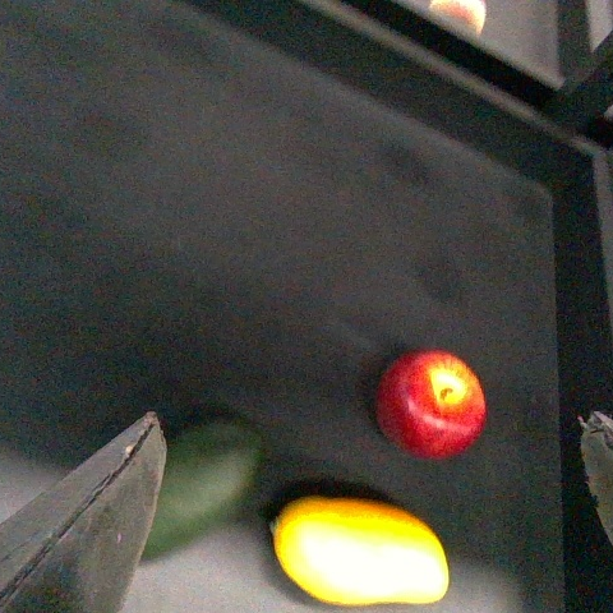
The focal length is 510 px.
How about the red apple, does it exceed 1 inch across? Return a boolean.
true

dist the red apple seen at (431, 402) to the mango seen at (359, 553) in inches?
4.7 inches

